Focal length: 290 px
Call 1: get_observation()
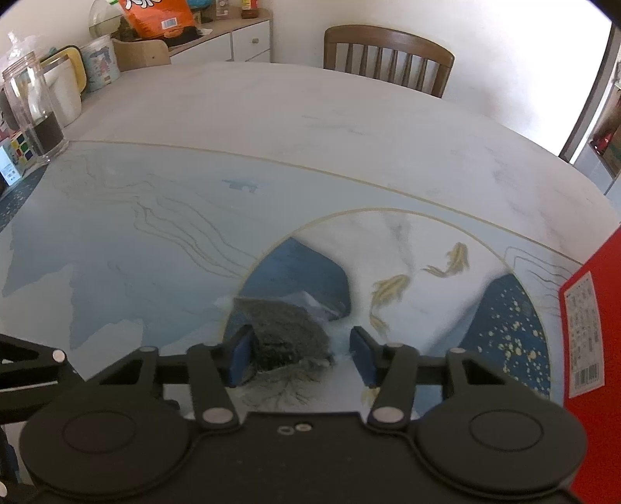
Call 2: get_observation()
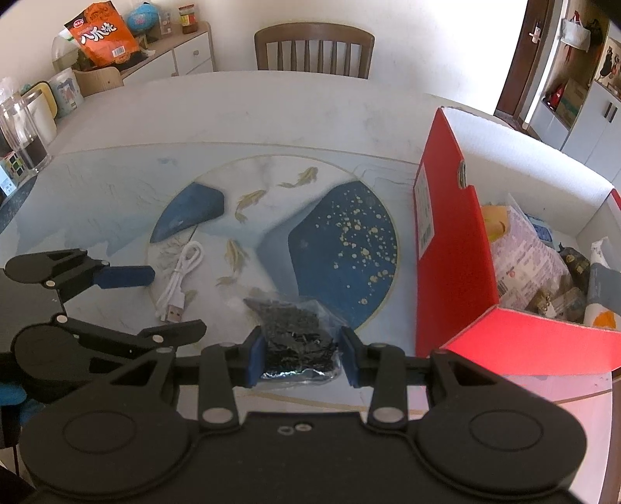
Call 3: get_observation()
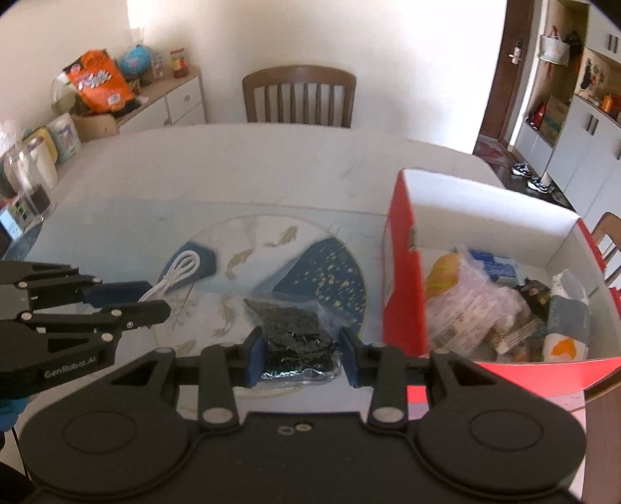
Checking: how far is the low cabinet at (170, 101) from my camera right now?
Maybe 0.892 m.
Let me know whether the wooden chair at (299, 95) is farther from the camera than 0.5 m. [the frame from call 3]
yes
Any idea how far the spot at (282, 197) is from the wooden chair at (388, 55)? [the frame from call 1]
Close to 0.952 m.
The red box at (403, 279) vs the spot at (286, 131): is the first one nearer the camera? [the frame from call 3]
yes
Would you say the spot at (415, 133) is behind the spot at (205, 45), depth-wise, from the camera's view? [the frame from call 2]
no
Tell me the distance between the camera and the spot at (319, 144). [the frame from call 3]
Estimated at 0.538 m.
